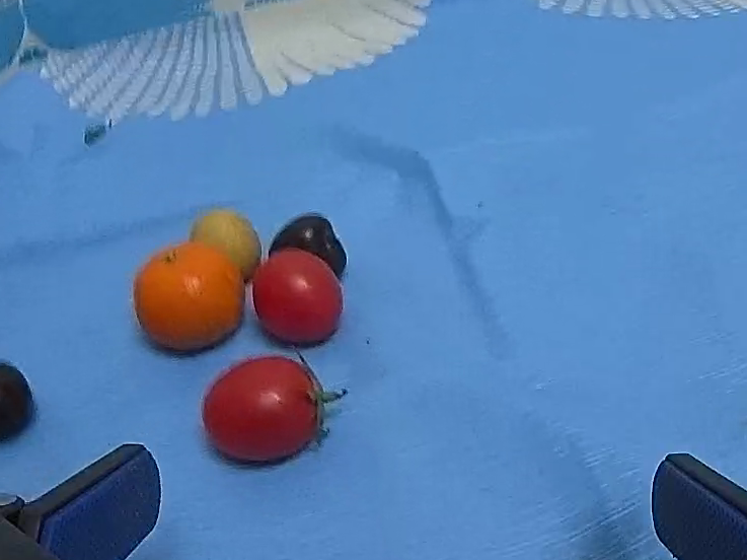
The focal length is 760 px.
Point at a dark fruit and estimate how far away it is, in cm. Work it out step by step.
Location: (310, 233)
Opposite edges: (279, 229), (344, 252)
Size in pixels = sqrt((344 - 279)**2 + (252 - 229)**2) = 69 px
True size ~ 2.5 cm
Depth = focal length * true size / size in pixels = 760 * 2.5 / 69 = 27.5 cm
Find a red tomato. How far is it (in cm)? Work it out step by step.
Location: (293, 288)
Opposite edges: (296, 250), (296, 344)
Size in pixels = 344 - 250 = 94 px
True size ~ 3.1 cm
Depth = focal length * true size / size in pixels = 760 * 3.1 / 94 = 25.1 cm
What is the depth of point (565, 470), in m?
0.192
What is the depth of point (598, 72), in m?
0.378
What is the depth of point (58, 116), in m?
0.412
